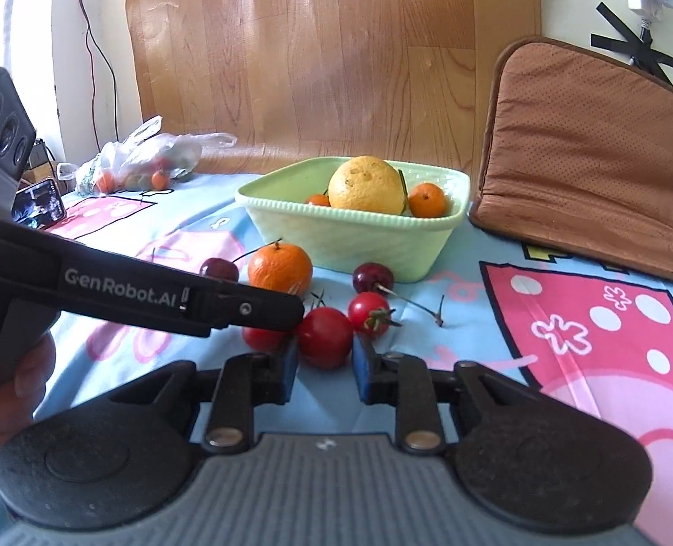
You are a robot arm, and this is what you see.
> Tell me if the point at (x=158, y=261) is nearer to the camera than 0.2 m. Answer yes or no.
no
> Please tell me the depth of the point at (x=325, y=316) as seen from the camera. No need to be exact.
15 cm
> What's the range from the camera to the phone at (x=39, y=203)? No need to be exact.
35 cm
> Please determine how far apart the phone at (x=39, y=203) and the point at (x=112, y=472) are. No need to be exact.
53 cm
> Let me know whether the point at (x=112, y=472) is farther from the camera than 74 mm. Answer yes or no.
no
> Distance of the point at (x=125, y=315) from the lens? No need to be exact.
8 cm
